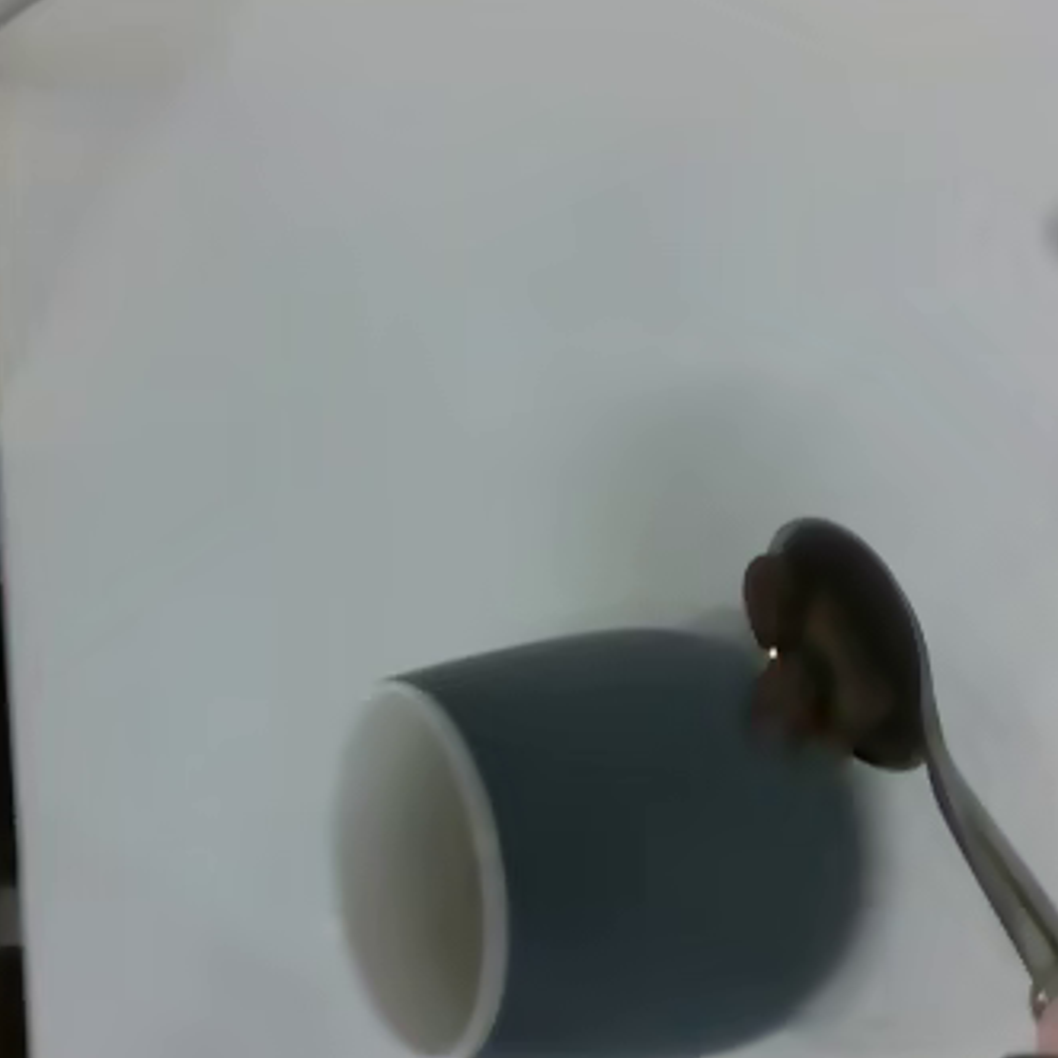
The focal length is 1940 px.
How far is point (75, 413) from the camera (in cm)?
85.2
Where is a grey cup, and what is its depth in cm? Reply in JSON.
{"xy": [596, 874], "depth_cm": 36.2}
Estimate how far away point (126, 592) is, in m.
0.814
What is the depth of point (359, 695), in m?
0.614
